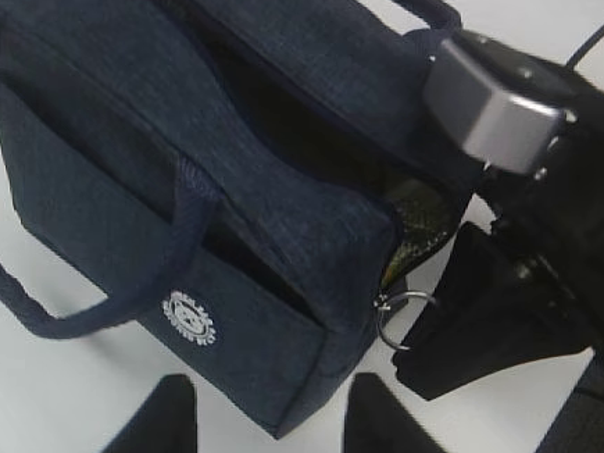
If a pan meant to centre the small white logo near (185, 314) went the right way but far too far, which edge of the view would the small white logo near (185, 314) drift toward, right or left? right
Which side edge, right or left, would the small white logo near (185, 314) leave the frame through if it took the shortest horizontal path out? left
